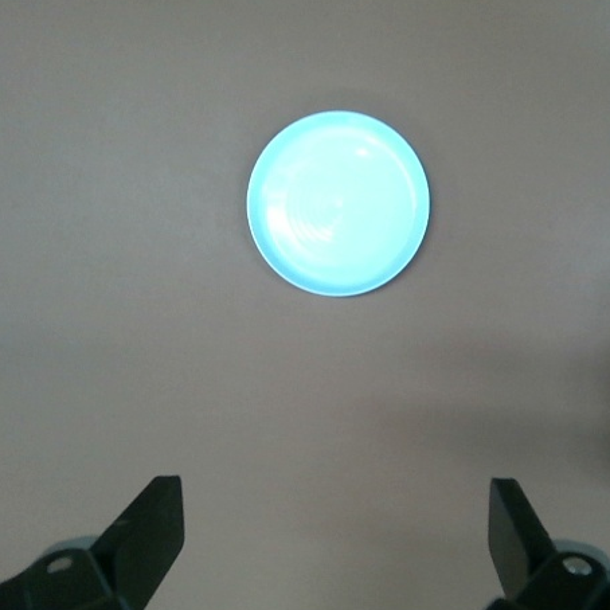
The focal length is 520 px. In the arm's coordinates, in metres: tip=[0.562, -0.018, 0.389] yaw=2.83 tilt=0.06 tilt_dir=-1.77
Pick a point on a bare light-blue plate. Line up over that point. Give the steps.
Bare light-blue plate: at (339, 203)
Going straight down, the gripper lands at: (362, 357)
Gap right in the image ≈ -0.020 m
Gap up in the image ≈ 0.161 m
Image right, in the arm's axes = (cos(yaw), sin(yaw)) = (cos(2.83), sin(2.83)) = (-0.952, 0.307)
Image up, in the arm's axes = (-sin(yaw), cos(yaw)) = (-0.307, -0.952)
Move = gap right * image right + gap up * image up = -0.020 * (-0.952, 0.307) + 0.161 * (-0.307, -0.952) = (-0.030, -0.159) m
Target = tip + move = (0.562, -0.018) + (-0.030, -0.159) = (0.532, -0.177) m
Length of the move = sqrt((-0.030)^2 + (-0.159)^2) = 0.162 m
Lined up before the move (within 0.02 m)? 0.162 >= 0.02, so no
